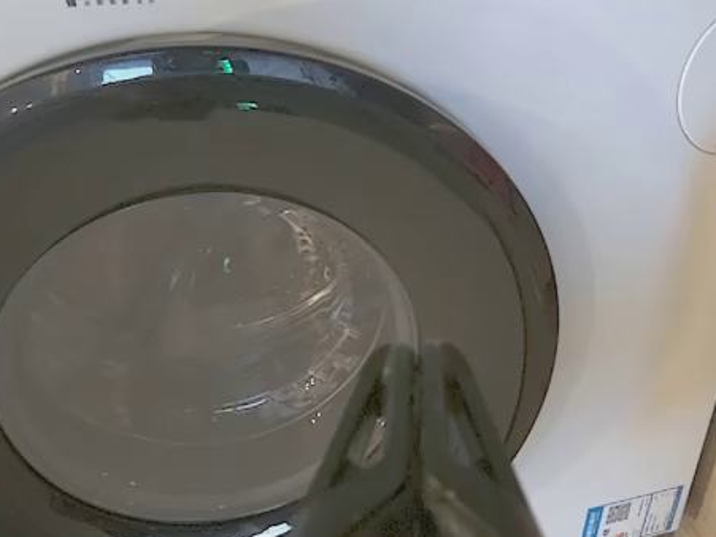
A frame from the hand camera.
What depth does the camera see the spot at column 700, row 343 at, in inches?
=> Somewhere near 26.0 in.
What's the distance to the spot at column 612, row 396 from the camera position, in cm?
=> About 66.7 cm from the camera.
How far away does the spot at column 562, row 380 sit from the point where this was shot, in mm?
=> Its depth is about 644 mm.
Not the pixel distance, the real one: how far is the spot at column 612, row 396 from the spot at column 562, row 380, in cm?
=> The distance is about 5.7 cm.
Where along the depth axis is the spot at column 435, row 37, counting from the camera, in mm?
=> Approximately 473 mm.
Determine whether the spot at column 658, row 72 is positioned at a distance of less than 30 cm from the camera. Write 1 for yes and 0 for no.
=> 0
